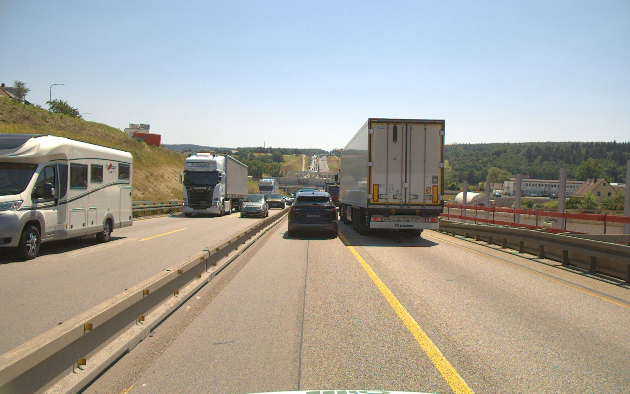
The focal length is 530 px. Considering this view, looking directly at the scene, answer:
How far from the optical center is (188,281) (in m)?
7.88

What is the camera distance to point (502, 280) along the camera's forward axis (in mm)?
9771

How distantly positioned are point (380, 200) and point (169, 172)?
58.7 meters

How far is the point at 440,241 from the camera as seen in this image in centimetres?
1788

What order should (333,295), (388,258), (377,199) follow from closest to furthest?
(333,295) → (388,258) → (377,199)

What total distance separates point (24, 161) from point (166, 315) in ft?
27.7

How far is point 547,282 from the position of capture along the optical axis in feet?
31.8

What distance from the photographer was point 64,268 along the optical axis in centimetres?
1046

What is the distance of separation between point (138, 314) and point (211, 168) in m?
29.7

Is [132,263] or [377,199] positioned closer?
[132,263]

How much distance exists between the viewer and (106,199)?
15484mm

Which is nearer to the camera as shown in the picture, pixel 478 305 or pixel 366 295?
pixel 478 305

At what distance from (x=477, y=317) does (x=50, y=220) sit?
10.2 m

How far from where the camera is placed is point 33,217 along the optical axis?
11.6 m

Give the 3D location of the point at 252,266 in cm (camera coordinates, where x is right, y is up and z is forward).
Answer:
(-141, -144, 1097)

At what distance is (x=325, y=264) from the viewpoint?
11606mm

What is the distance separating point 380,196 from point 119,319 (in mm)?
13172

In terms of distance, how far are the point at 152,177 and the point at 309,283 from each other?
52241 mm

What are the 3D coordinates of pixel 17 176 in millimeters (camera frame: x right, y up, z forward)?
(-7668, 408, 13433)

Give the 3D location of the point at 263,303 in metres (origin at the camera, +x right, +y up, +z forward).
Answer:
(-0.79, -1.46, 7.45)

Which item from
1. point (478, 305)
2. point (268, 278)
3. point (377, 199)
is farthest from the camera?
point (377, 199)

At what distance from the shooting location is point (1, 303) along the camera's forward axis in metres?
7.04

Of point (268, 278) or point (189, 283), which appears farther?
point (268, 278)
